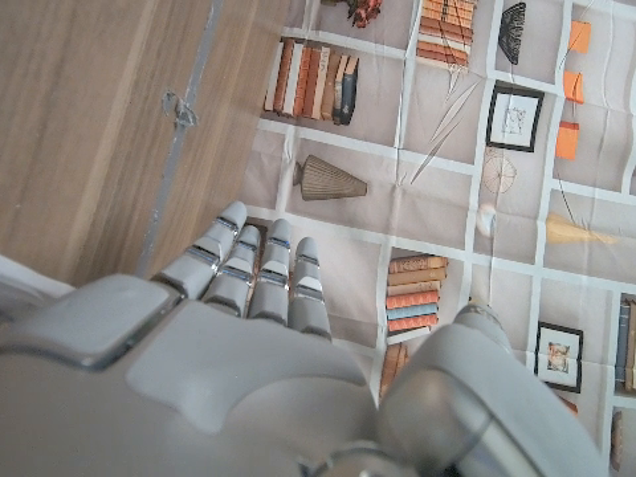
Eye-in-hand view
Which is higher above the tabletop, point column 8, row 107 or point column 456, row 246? Point column 456, row 246.
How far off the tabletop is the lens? 11.9 centimeters.
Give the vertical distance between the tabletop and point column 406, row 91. 24.9 centimeters.
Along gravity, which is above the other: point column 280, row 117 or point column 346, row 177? Point column 346, row 177.
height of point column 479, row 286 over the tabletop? 46.8 centimeters.
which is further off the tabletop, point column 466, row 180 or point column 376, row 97 Point column 466, row 180.
